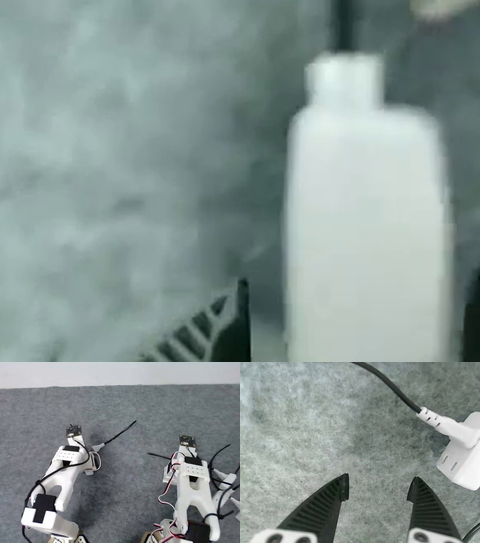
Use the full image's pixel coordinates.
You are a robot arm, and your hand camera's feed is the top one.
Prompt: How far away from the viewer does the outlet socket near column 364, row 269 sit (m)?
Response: 0.102 m.

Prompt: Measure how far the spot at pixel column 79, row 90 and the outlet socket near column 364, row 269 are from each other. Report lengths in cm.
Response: Roughly 5.1 cm in a straight line.

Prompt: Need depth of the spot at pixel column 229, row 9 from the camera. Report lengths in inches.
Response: Roughly 4.5 in from the viewpoint.

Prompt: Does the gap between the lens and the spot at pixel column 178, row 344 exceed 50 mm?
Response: yes

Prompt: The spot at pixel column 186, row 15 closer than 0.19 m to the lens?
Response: yes

